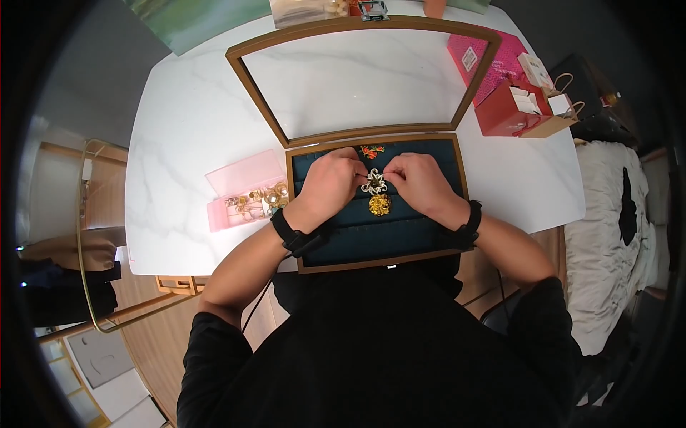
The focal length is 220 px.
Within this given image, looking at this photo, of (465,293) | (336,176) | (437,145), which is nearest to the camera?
(336,176)

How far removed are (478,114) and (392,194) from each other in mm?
301

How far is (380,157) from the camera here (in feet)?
1.352

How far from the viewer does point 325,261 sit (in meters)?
0.411

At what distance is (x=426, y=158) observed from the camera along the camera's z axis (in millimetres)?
322

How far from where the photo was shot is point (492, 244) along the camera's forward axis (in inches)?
11.14

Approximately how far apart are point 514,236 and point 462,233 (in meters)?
0.101

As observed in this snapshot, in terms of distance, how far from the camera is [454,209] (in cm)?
30.5

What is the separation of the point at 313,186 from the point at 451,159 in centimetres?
28.4

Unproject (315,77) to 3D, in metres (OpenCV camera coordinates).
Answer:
(-0.080, -0.330, 0.421)

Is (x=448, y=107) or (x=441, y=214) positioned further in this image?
(x=448, y=107)

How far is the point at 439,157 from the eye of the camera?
0.405m

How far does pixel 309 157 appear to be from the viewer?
16.48 inches

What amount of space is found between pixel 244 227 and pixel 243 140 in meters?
0.201

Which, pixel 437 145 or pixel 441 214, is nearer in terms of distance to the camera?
pixel 441 214

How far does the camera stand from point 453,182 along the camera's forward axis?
0.412 m

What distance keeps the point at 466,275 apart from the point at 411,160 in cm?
103.7

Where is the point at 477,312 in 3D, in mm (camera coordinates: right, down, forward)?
(740, 533, 1035)

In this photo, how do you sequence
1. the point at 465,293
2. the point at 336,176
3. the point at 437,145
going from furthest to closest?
1. the point at 465,293
2. the point at 437,145
3. the point at 336,176

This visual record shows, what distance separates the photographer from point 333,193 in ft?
1.046

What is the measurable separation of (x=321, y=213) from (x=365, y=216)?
0.371 ft

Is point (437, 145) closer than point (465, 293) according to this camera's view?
Yes

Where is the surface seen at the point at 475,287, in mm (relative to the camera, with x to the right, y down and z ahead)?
(733, 387, 1088)
